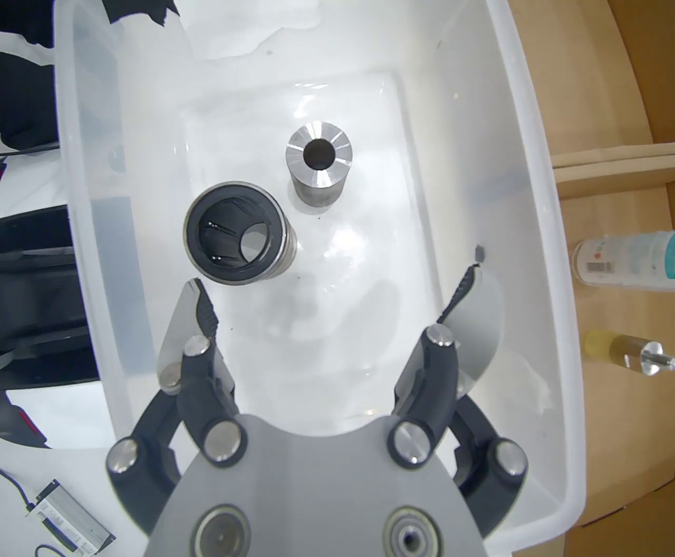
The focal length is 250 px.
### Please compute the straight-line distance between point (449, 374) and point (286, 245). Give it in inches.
approx 3.5 inches

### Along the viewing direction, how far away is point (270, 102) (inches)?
I'd say 7.5 inches.

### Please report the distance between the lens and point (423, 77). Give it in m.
It's roughly 0.165 meters from the lens.

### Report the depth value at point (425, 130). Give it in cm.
I'd estimate 18.7 centimeters.

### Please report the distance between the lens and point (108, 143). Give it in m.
The camera is 0.121 meters from point (108, 143).

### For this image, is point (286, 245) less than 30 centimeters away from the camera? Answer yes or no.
yes

